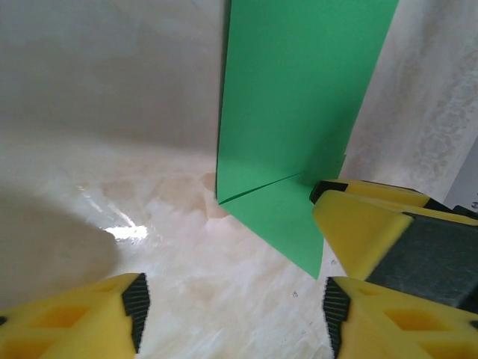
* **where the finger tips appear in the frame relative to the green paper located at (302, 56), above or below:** Below.
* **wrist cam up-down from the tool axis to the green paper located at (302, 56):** Up: 6.6 cm.
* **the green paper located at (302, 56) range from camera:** 11.9 cm.
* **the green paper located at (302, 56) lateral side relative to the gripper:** Right.
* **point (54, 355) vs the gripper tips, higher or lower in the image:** Lower.
